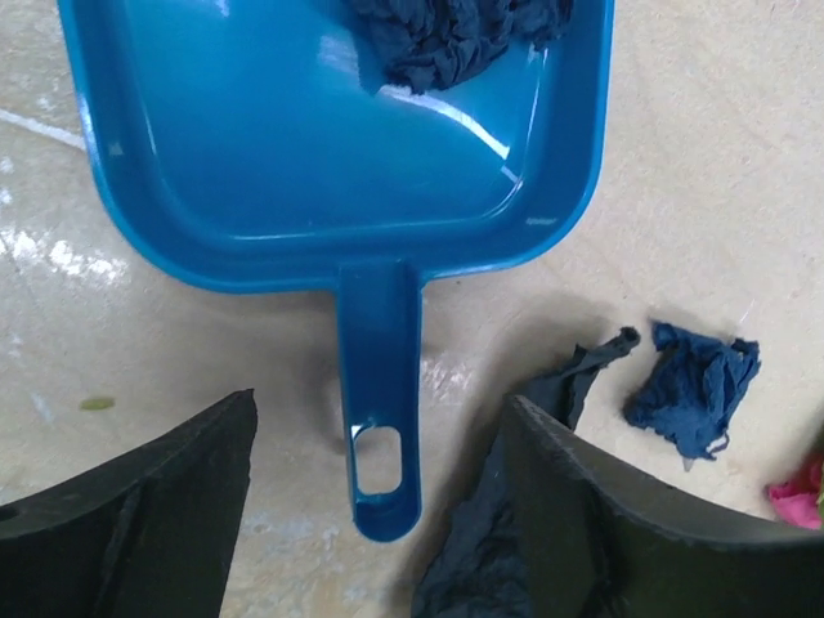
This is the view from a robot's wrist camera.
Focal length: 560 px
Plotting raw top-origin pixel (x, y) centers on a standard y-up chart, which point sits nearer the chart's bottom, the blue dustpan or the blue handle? the blue dustpan
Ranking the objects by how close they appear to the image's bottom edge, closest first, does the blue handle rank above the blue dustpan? yes
